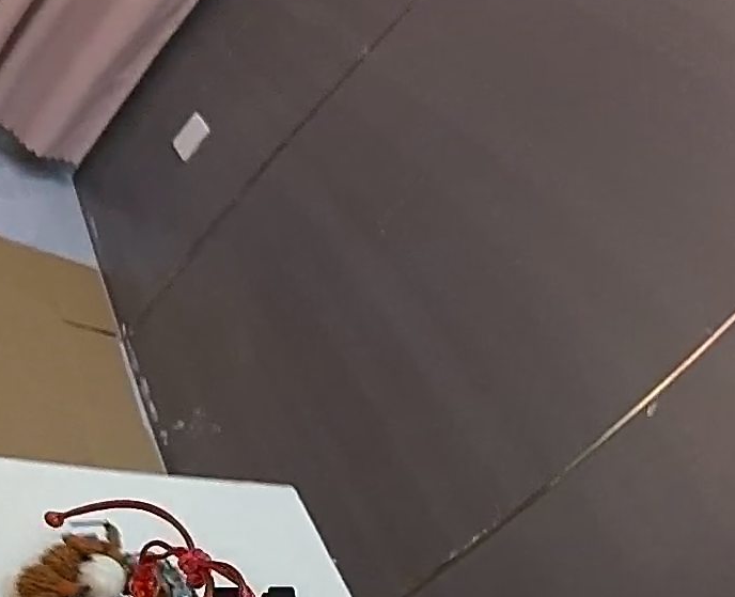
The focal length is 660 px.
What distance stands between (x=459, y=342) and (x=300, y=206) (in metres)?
0.389

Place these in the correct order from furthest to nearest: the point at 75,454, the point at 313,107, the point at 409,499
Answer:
the point at 313,107 > the point at 75,454 > the point at 409,499

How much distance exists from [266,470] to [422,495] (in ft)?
0.861

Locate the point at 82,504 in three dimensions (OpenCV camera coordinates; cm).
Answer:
(-13.2, 9.4, 27.5)

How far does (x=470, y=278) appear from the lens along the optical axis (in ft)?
2.697

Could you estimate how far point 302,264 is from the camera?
1.003 m

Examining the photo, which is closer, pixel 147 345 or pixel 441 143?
pixel 441 143

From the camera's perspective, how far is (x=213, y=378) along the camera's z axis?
3.411 feet

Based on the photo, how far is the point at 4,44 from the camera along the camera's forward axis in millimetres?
1245

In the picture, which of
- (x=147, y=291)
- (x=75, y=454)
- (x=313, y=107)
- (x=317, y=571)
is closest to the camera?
(x=317, y=571)

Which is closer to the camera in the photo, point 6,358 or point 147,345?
point 6,358

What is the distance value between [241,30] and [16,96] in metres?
0.558

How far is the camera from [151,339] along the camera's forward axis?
3.859 ft

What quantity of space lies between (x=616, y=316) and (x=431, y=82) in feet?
1.559

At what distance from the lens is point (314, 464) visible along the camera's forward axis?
863mm

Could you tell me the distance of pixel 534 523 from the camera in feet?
2.171

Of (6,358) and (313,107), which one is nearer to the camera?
(6,358)

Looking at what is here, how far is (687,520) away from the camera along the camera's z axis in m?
0.572

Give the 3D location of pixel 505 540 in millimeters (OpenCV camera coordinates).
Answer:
(157, 255, 672)

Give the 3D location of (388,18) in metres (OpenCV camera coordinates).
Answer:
(0.053, -0.493, 1.086)

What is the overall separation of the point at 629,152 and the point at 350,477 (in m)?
0.541

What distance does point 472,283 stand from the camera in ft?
2.680

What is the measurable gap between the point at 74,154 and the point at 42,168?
0.113 metres
